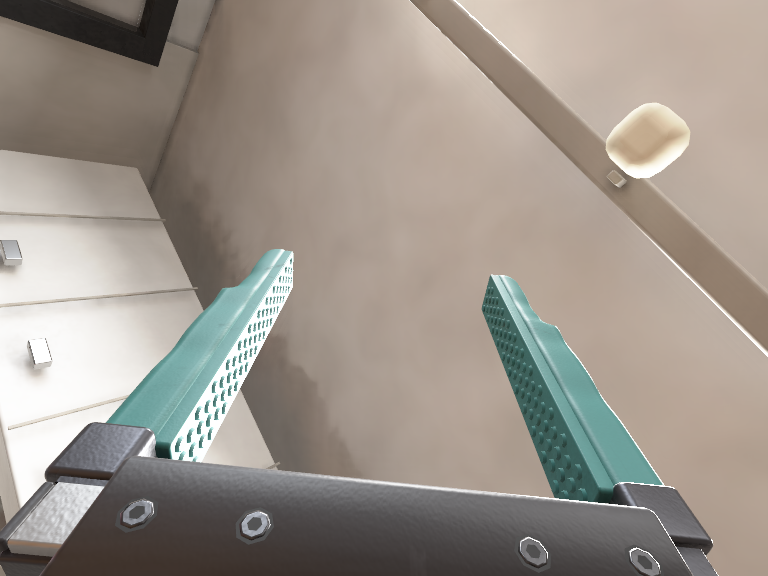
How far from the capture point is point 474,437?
4.691 ft

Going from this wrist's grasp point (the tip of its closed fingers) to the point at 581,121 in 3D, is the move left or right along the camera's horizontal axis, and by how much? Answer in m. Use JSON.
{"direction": "right", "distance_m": 0.460}

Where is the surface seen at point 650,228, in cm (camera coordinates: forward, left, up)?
(86.9, -58.0, 12.9)

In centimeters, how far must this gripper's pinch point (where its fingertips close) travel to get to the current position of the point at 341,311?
164.2

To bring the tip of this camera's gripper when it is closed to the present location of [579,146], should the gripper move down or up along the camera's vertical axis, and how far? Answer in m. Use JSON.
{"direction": "up", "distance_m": 0.330}

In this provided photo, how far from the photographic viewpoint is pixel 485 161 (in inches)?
51.85

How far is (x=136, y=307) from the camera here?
176.1 cm

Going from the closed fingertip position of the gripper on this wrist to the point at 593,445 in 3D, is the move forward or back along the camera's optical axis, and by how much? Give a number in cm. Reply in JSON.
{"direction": "back", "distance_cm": 8.3}

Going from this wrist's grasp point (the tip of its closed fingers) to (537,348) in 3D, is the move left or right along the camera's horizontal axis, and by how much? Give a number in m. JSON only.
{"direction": "right", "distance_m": 0.043}

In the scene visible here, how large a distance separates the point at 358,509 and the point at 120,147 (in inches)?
123.70

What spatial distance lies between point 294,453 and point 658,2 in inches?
88.66

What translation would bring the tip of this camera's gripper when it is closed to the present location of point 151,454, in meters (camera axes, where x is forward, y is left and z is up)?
(-0.095, 0.045, -0.034)

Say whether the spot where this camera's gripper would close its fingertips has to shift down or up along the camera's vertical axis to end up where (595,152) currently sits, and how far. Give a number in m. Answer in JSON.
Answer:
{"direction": "up", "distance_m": 0.310}

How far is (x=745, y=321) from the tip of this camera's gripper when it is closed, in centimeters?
94.2

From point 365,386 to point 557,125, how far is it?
4.055 ft

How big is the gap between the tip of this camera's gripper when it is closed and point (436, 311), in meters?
1.333

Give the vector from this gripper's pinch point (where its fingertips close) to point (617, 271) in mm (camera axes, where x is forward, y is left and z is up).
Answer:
(939, -644, 43)

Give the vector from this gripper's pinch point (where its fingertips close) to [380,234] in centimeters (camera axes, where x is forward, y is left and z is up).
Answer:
(145.0, 1.7, 21.4)

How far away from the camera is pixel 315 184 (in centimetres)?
183.0

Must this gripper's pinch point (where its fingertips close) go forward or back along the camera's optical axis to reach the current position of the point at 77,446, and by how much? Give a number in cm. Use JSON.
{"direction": "back", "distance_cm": 10.0}
